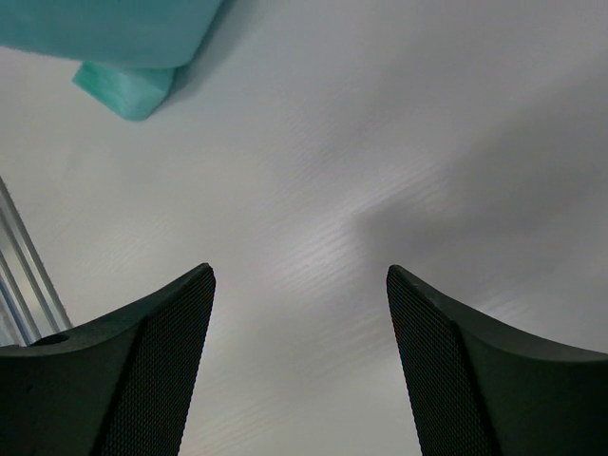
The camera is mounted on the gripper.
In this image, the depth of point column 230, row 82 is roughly 27 centimetres.
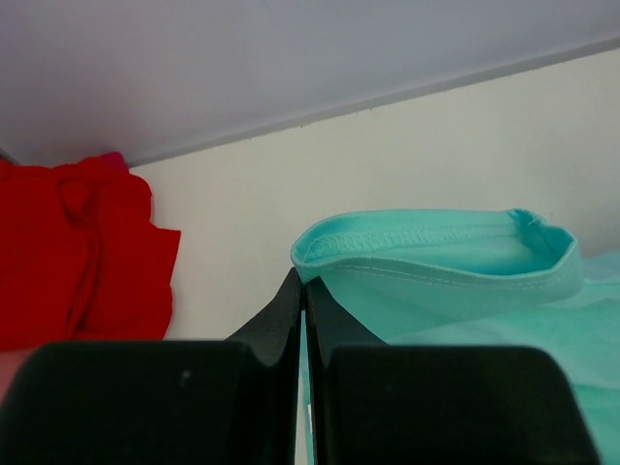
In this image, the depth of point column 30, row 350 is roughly 36 centimetres.
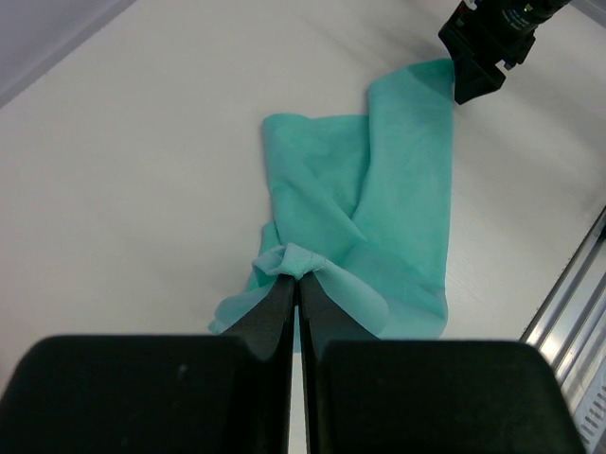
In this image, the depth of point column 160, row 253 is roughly 45 centimetres.
